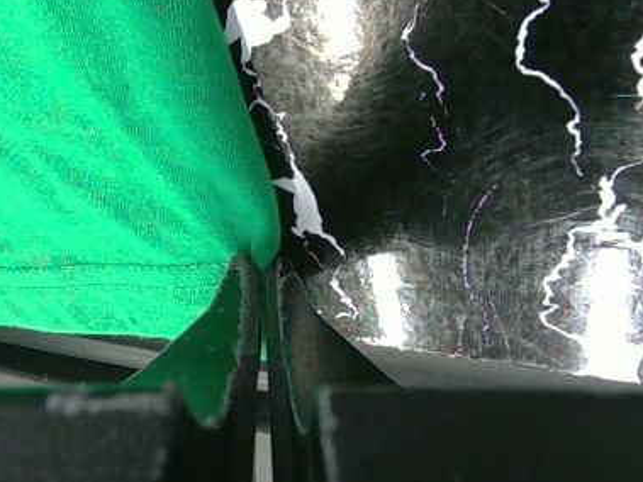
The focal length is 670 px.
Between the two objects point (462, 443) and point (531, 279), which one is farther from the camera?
point (531, 279)

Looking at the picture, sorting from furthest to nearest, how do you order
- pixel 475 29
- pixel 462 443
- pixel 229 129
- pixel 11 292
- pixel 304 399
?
pixel 11 292 > pixel 229 129 > pixel 475 29 > pixel 304 399 > pixel 462 443

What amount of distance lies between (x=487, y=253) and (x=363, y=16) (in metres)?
0.051

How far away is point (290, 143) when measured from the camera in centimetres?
12.8

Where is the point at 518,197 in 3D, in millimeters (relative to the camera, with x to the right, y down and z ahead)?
(34, -8, 119)

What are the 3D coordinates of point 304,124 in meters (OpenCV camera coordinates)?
(-0.003, -0.022, 0.124)

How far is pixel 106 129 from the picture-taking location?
133 mm

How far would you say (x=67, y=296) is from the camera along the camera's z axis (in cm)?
17.0

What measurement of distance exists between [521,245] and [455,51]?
40 millimetres

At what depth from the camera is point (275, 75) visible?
0.119m

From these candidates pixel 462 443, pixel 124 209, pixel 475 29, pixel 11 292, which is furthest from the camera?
pixel 11 292

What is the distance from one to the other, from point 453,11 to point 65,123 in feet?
0.275

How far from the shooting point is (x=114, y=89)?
0.409ft

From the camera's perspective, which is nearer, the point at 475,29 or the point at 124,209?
the point at 475,29

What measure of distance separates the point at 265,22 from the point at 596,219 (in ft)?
0.217

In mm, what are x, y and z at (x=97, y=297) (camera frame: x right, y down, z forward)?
(-57, 14, 166)

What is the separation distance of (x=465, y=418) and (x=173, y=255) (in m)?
0.123

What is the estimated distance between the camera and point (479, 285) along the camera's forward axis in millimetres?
135

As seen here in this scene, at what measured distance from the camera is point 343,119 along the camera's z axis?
121 millimetres

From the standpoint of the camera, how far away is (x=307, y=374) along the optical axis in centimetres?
8.5

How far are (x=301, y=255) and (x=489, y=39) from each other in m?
0.064

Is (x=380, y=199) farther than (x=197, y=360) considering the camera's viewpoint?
Yes

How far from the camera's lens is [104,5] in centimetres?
11.4
